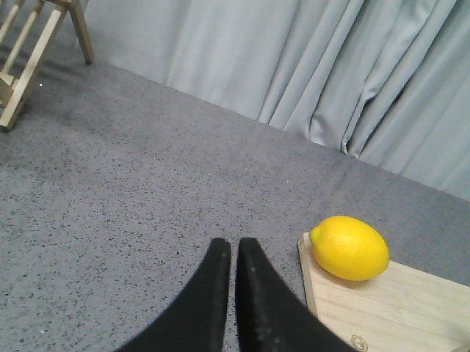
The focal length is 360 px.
gripper opening for the lemon at (350, 248) ... 3.1 in
est. distance the wooden rack at (30, 67) to the lemon at (350, 248) ... 16.5 in
more distant of the wooden rack at (30, 67) / the lemon at (350, 248) ... the wooden rack
